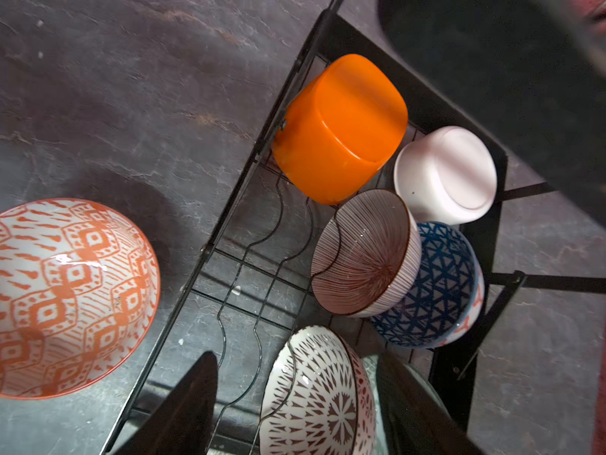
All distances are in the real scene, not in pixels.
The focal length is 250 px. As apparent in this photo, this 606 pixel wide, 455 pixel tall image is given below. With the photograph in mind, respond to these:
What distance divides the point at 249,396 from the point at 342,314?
12.5 cm

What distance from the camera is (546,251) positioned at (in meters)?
0.444

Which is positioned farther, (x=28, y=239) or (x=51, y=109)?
(x=51, y=109)

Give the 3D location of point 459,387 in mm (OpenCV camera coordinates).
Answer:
(156, 149, 263)

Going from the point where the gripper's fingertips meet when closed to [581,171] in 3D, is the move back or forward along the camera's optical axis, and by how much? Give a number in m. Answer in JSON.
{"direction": "back", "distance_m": 0.044}

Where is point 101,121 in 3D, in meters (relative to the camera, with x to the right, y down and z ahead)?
(-0.186, -0.091, 0.227)

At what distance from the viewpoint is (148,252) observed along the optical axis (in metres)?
0.180

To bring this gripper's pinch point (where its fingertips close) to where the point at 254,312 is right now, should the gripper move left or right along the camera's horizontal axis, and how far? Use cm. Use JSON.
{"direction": "left", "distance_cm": 4.6}

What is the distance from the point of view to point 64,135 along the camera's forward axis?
21.5 cm

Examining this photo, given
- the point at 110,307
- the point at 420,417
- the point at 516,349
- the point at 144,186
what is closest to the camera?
the point at 420,417

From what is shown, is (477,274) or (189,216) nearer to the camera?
(477,274)

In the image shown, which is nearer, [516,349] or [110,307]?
[110,307]

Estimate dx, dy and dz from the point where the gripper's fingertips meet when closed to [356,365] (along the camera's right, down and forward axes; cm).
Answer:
(4.4, 5.0, 10.5)

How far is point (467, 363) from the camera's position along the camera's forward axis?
263 mm

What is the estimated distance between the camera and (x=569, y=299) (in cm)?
45.0

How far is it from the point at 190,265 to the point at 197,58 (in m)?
0.204

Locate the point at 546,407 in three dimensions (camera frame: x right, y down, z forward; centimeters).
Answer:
(35.8, 24.7, 39.3)

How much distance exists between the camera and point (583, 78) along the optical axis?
0.038m

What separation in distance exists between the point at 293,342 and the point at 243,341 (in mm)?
49

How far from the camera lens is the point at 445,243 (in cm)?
25.3

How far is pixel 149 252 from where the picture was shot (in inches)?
7.08

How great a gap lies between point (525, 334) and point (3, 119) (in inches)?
25.90

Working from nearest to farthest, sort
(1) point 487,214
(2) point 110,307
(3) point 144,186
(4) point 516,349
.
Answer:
(2) point 110,307 → (3) point 144,186 → (1) point 487,214 → (4) point 516,349

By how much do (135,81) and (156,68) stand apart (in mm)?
25

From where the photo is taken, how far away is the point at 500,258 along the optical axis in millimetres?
400

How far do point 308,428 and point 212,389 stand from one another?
0.591 feet

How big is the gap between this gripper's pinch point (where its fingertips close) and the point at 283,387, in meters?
0.173
